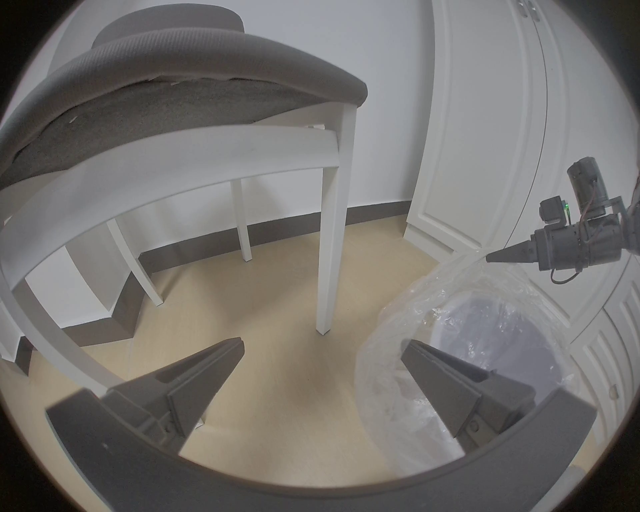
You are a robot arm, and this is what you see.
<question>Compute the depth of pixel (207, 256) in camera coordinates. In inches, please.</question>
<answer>Around 23.1 in.</answer>
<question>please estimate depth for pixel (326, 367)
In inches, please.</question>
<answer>12.5 in from the camera.</answer>
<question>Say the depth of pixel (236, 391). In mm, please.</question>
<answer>It's roughly 261 mm from the lens.</answer>
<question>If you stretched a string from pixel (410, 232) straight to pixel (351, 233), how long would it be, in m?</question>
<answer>Close to 0.273 m.</answer>
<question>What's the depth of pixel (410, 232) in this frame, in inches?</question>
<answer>The depth is 28.7 in.</answer>
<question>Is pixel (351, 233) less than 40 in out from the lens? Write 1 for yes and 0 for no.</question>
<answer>1</answer>
